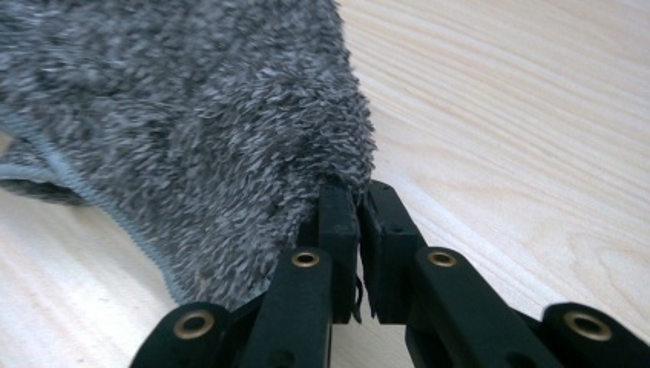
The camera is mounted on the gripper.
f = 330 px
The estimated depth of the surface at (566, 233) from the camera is 156 mm.
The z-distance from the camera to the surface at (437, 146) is 178 mm.
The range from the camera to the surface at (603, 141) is 184 mm.
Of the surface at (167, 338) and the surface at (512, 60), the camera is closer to the surface at (167, 338).
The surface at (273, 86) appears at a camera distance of 98 mm.
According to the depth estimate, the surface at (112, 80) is 107 mm from the camera.
